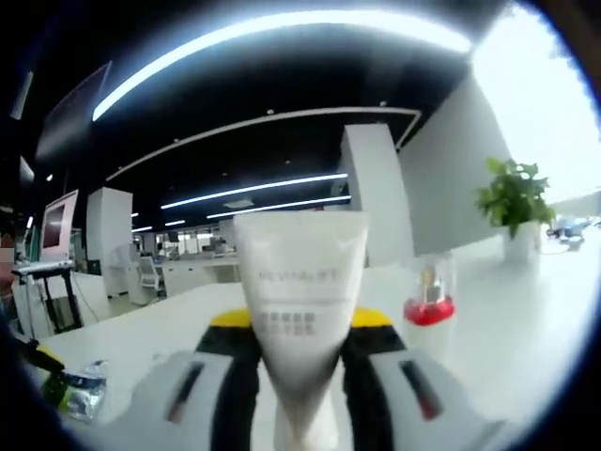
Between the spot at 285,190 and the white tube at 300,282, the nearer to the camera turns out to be the white tube at 300,282.
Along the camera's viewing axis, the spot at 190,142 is 263 cm out.
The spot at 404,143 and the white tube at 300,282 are 393 cm apart.
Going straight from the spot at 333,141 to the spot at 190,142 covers 242 cm.
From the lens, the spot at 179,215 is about 456 cm away.
